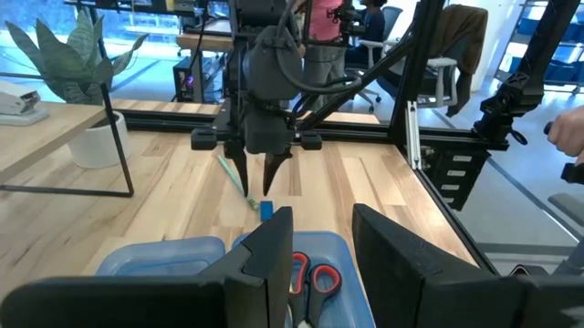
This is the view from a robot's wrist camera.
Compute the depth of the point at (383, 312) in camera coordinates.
about 79 millimetres
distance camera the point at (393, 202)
about 501 millimetres
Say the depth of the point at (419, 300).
about 60 millimetres
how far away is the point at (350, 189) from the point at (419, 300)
about 472 millimetres
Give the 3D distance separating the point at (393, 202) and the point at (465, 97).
about 2232 millimetres
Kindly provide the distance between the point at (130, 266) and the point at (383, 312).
about 349 millimetres
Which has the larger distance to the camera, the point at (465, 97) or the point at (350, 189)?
the point at (465, 97)
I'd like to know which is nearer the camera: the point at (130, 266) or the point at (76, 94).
the point at (130, 266)
